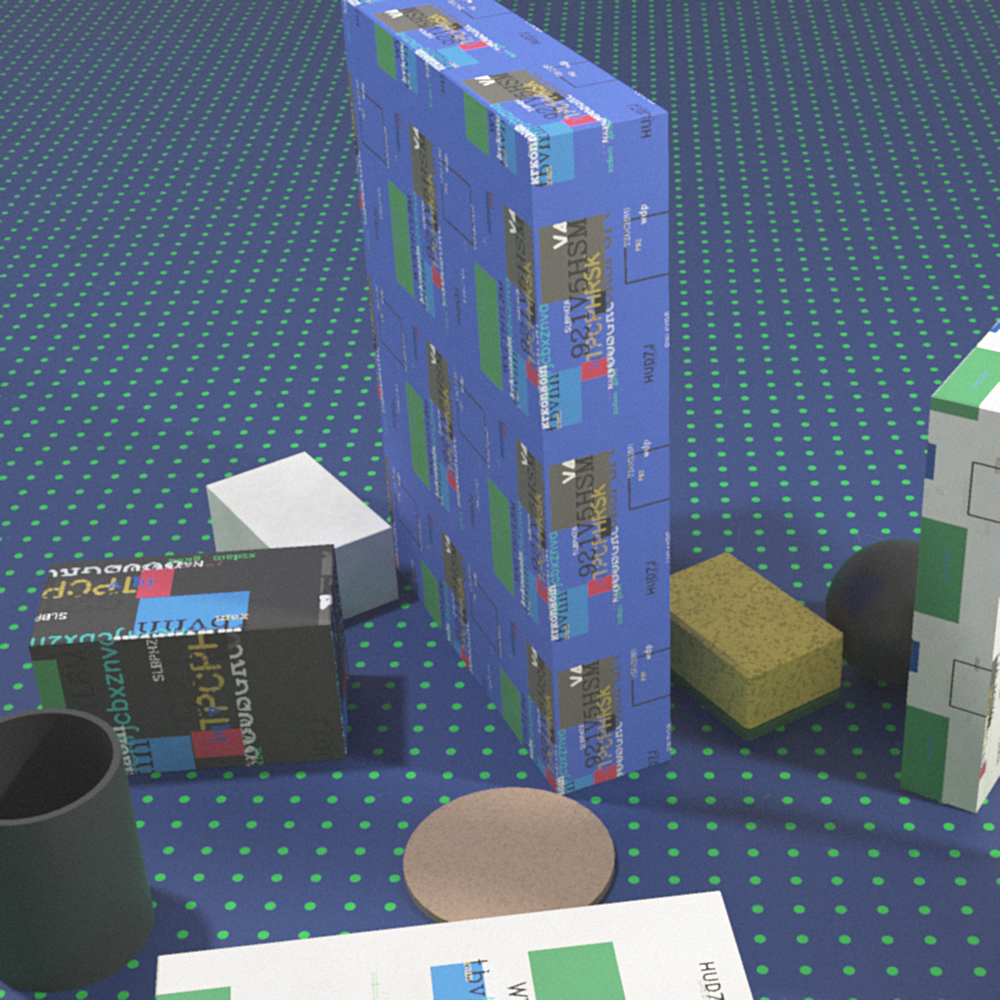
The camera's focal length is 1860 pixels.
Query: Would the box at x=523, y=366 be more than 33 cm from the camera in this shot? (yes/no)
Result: Yes
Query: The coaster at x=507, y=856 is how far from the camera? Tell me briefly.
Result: In this image, the depth of the coaster at x=507, y=856 is roughly 77.5 cm.
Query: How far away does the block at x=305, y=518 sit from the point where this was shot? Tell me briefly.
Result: The distance from the camera to the block at x=305, y=518 is 93.6 cm.
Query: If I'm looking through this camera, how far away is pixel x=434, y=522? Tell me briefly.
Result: The distance from the camera to pixel x=434, y=522 is 88.6 cm.
